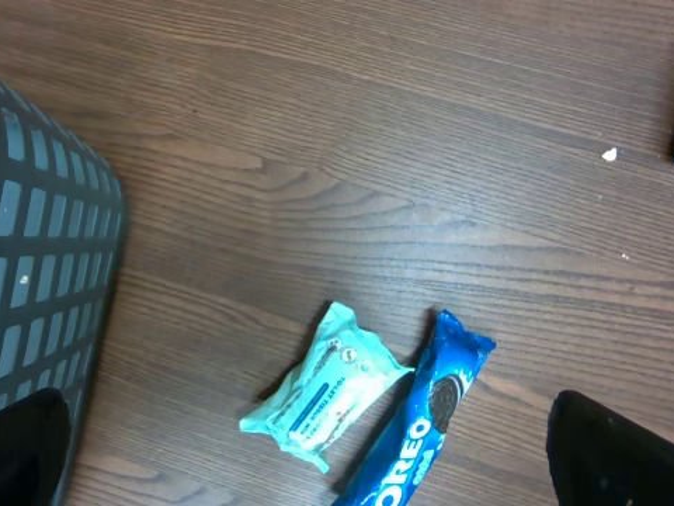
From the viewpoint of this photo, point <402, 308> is 39 cm away.
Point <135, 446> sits 39 cm from the camera.
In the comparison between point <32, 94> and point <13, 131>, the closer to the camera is point <13, 131>.
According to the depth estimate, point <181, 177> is 39 cm from the camera.
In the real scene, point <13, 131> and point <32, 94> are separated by 23 cm, point to point.
